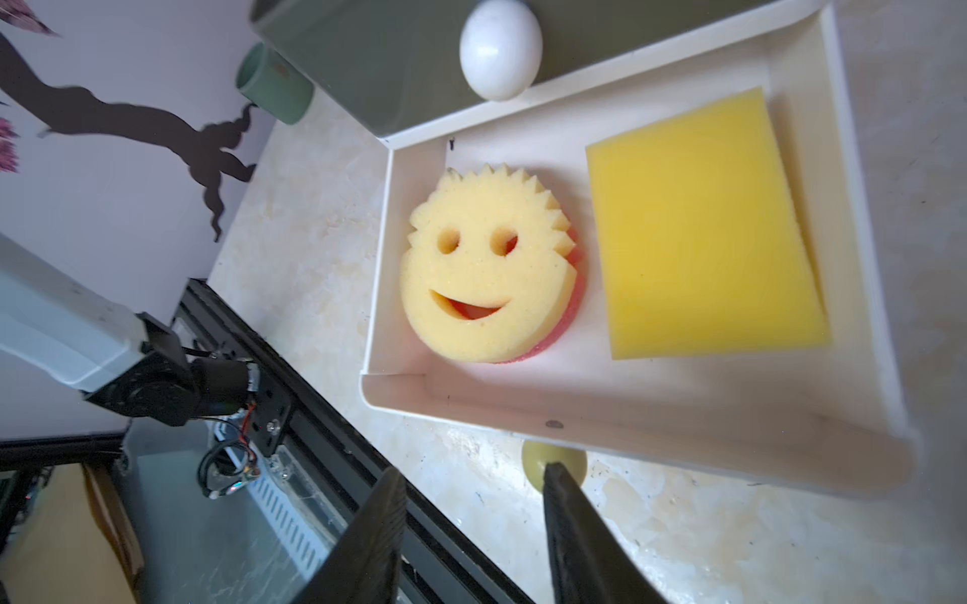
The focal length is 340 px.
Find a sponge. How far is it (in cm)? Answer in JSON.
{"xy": [710, 282], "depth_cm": 13.4}
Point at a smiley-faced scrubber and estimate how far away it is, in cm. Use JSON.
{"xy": [491, 284], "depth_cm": 17.3}
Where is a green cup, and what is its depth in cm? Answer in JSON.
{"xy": [270, 82], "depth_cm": 50.5}
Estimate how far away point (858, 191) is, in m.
0.106
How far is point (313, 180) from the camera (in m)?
0.500
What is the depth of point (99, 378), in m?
0.301
